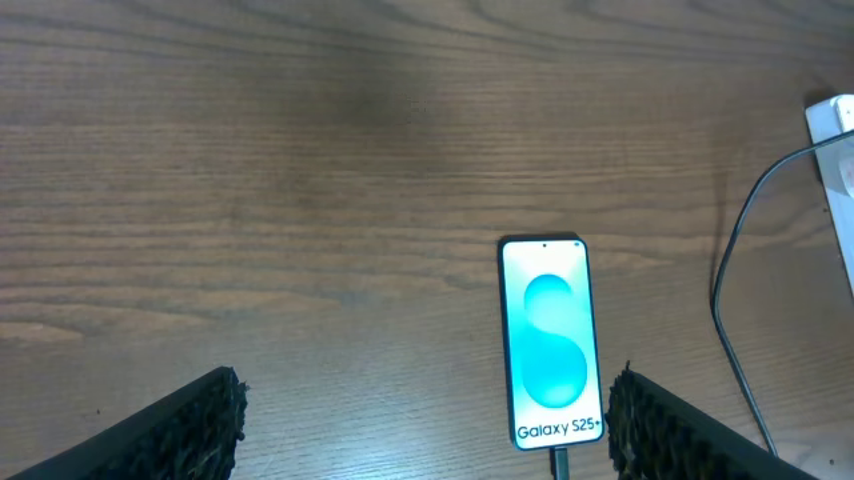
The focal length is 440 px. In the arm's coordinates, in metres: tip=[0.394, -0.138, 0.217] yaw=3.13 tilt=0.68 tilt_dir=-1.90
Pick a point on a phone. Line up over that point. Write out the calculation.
Phone: at (543, 266)
Spot straight below the gripper: (349, 343)
Gap right in the image ≈ 0.145 m
Gap up in the image ≈ 0.060 m
Image right, in the arm's axes = (cos(yaw), sin(yaw)) = (cos(3.13), sin(3.13)) = (-1.000, 0.012)
Image up, in the arm's axes = (-sin(yaw), cos(yaw)) = (-0.012, -1.000)
Move = gap right × image right + gap up × image up = 0.145 × (-1.000, 0.012) + 0.060 × (-0.012, -1.000) = (-0.146, -0.058) m
Target = tip + move = (0.394, -0.138) + (-0.146, -0.058) = (0.248, -0.196) m
Length of the move = √((-0.146)² + (-0.058)²) = 0.157 m
Lined up before the move (within 0.02 m)? 0.157 ≥ 0.02, so no
